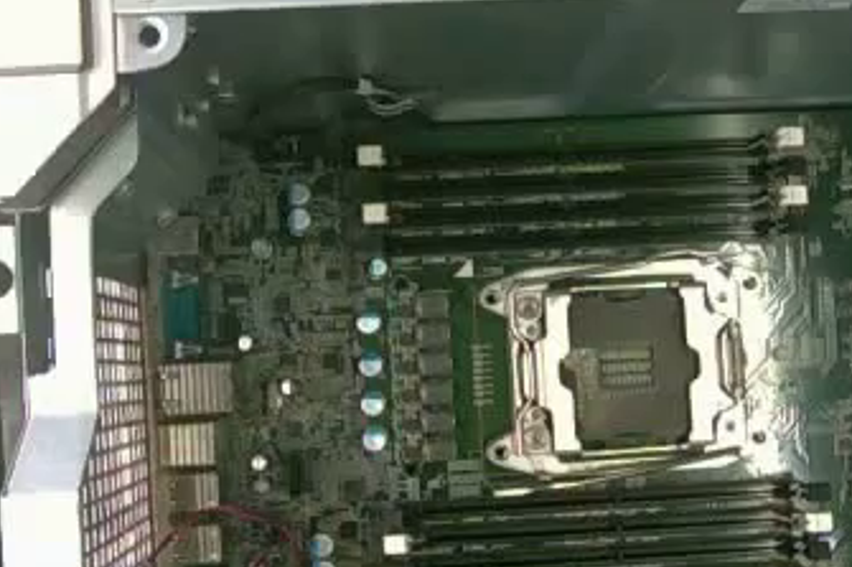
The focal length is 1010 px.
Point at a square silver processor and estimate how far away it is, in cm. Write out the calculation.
Position in the image: (632, 352)
Edge pixels: (514, 373), (760, 356)
Size in the image = √((760 - 514)² + (373 - 356)²) = 247 px
Physical size ≈ 9.0 cm
Distance = focal length · physical size / size in the image = 1010 · 9.0 / 247 = 36.8 cm
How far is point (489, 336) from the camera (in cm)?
36.1
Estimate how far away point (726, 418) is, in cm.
36.0
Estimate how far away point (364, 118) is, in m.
0.331
